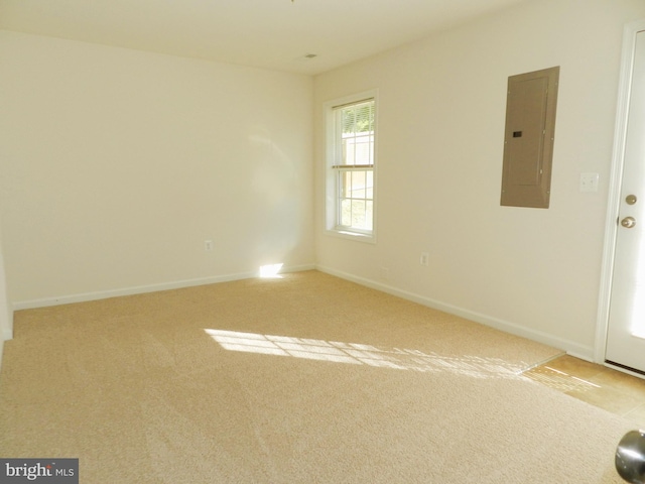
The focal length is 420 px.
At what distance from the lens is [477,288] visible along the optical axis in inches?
138

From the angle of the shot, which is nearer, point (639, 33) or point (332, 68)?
point (639, 33)

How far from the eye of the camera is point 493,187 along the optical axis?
130 inches

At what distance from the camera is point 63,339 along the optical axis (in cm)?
313

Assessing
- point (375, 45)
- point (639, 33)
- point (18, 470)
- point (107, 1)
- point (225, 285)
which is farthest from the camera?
point (225, 285)

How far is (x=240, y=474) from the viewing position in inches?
67.5

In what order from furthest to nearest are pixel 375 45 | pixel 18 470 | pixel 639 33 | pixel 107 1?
pixel 375 45
pixel 107 1
pixel 639 33
pixel 18 470

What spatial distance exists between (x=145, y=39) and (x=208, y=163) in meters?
1.30

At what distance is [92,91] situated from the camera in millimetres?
3920

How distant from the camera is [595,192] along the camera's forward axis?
2686 millimetres

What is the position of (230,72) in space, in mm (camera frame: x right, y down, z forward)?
(-1004, -1850, 4609)

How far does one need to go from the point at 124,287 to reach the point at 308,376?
263cm

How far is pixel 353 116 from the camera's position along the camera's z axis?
484cm

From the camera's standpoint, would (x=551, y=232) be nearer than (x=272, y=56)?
Yes

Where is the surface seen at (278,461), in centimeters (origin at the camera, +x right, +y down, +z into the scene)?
(-19, 93, 179)

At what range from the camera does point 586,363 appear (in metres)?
2.75

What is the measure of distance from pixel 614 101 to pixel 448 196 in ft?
4.51

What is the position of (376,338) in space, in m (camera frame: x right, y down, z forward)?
(0.40, 0.72, 3.18)

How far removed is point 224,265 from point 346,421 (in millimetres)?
3116

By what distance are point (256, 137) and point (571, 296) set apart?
353 cm

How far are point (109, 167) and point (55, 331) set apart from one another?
162cm

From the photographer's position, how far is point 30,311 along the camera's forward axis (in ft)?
12.4
